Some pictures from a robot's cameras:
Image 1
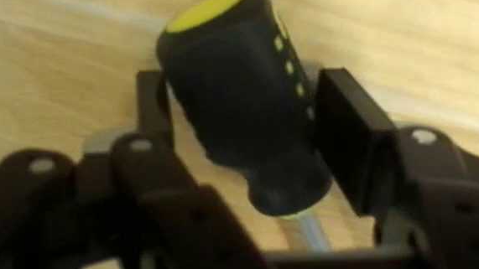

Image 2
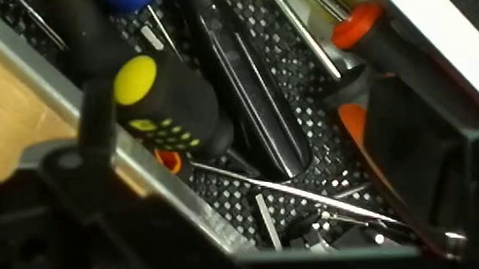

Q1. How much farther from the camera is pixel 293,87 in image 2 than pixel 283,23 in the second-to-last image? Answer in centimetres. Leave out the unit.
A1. 20.4

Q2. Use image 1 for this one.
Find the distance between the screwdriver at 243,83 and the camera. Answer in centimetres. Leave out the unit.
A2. 16.4

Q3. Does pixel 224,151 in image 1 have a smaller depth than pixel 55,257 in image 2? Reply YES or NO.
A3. NO

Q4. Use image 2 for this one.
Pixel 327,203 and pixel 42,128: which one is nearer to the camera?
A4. pixel 42,128

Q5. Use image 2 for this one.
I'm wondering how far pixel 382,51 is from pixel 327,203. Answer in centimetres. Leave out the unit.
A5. 10.5

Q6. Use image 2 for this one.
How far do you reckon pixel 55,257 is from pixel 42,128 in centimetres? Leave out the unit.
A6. 9.2

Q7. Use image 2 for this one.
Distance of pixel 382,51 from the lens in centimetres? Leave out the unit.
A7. 35.2

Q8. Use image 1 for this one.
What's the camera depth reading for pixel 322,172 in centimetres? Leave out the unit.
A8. 18.0

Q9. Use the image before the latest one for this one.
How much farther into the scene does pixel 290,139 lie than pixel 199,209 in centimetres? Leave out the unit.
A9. 7.4

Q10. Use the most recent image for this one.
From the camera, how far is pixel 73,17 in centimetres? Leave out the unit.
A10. 33.6

